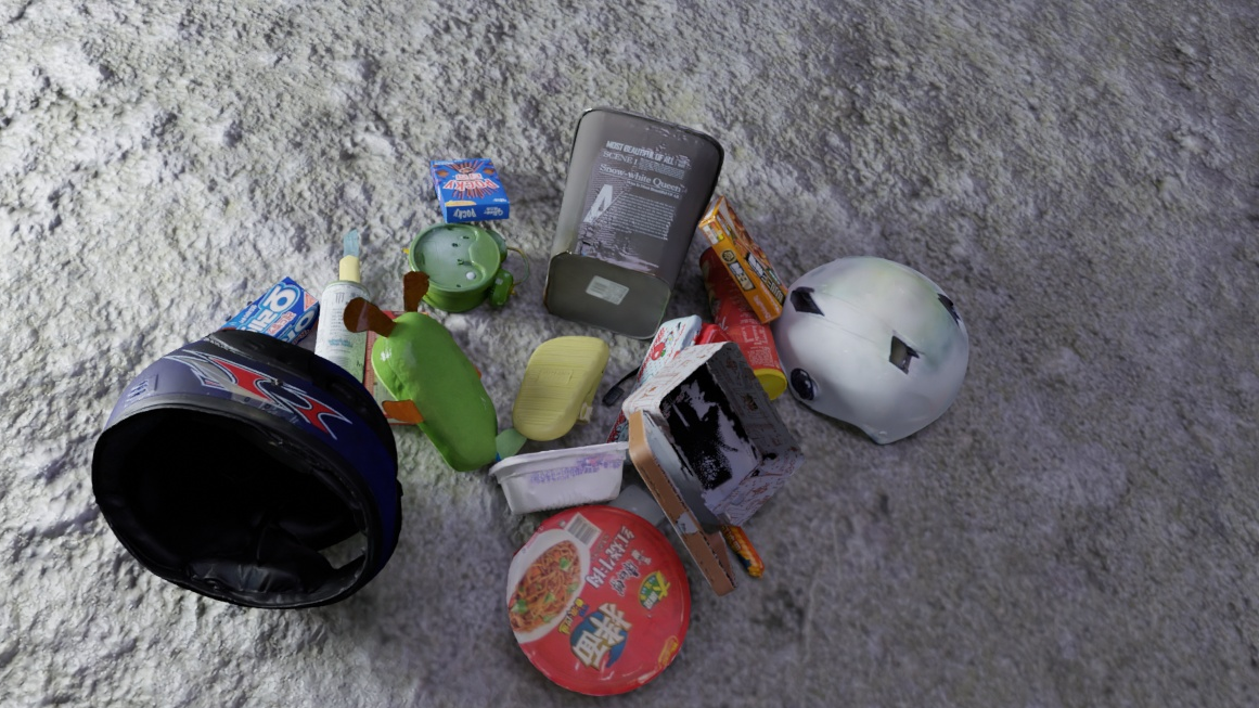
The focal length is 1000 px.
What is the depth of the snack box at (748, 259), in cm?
123.3
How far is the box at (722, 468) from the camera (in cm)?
105.4
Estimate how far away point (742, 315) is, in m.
1.240
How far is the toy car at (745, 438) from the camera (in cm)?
120.1
